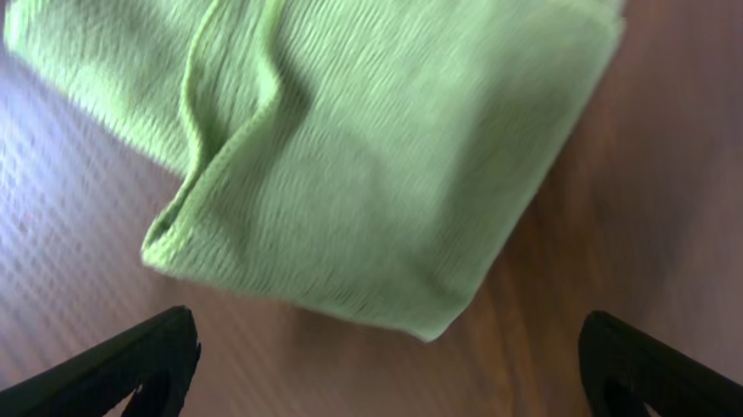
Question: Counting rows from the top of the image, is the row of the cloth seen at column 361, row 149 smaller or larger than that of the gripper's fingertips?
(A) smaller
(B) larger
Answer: A

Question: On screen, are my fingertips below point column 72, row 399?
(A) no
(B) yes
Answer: A

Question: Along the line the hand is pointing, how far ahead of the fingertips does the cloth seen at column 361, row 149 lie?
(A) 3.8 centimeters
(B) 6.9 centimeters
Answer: B

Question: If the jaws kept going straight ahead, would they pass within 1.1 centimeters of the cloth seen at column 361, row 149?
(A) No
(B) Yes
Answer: A

